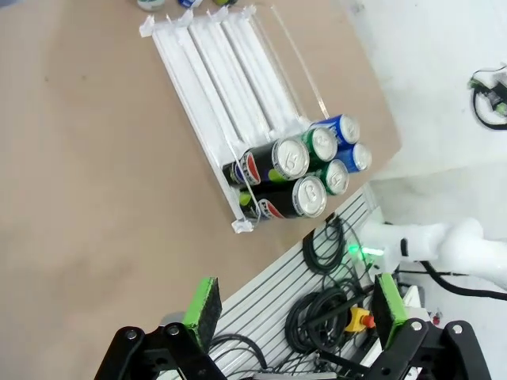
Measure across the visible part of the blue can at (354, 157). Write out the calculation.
Physical size ≈ 4.2 cm
Edges: (350, 146), (359, 171)
Size in the image = sqrt((359 - 350)^2 + (171 - 146)^2) = 27 px
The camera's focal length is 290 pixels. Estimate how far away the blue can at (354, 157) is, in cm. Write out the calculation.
Distance = focal length * physical size / size in the image = 290 * 4.2 / 27 = 45.1 cm
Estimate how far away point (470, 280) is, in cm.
152.4
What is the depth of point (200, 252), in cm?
42.8
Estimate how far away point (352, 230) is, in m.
0.834
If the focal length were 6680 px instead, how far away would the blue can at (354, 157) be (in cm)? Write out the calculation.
Distance = focal length * physical size / size in the image = 6680 * 4.2 / 27 = 1039.1 cm
